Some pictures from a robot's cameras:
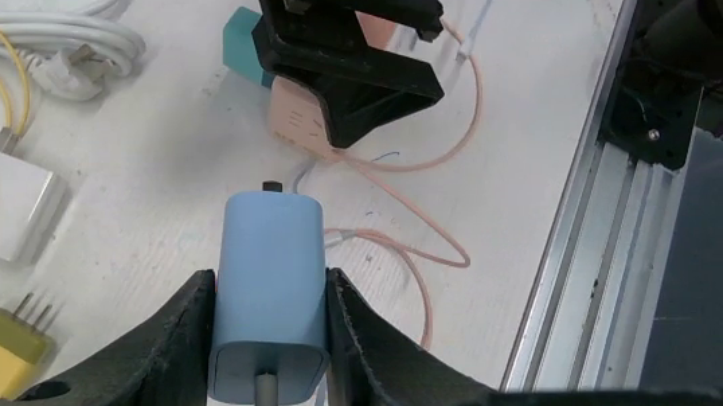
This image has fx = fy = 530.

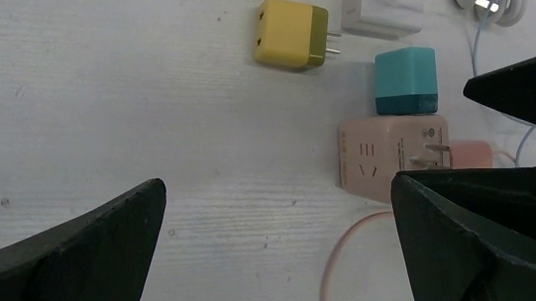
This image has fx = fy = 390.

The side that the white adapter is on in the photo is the right.
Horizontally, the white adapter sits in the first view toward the left.
